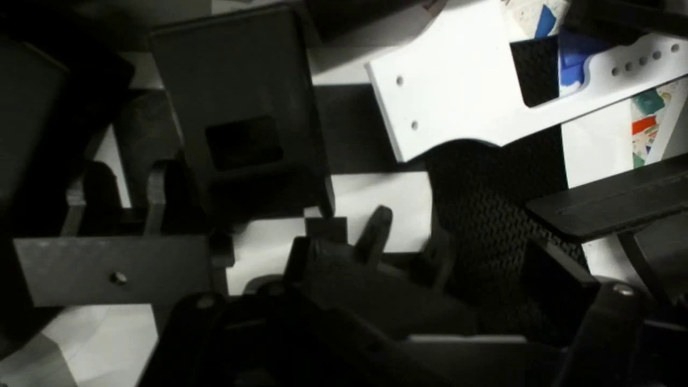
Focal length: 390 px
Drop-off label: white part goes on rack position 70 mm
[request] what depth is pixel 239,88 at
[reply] Approx. 12.5 cm.
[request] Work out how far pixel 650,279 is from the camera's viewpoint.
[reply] Approx. 19.7 cm.
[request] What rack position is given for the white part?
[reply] The white part goes at rack position 70 mm.
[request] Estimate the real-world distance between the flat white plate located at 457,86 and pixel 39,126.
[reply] Approx. 15.2 cm.
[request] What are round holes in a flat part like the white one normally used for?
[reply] They are normally used for fastening it with screws or bolts.
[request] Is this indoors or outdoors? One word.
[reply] Indoors
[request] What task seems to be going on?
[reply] A gripper seems to be working among assorted parts, but the exact task isn't clear.
